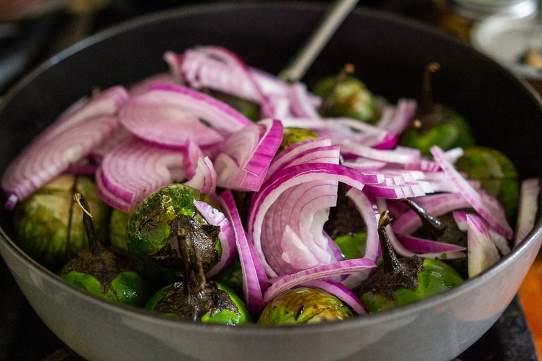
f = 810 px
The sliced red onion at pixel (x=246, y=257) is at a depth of 15.0 inches.
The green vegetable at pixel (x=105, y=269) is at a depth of 14.9 inches.
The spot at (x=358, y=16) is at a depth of 21.6 inches.
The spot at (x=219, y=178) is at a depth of 16.4 inches.
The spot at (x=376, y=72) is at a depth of 22.1 inches.
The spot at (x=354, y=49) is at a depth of 22.1 inches.
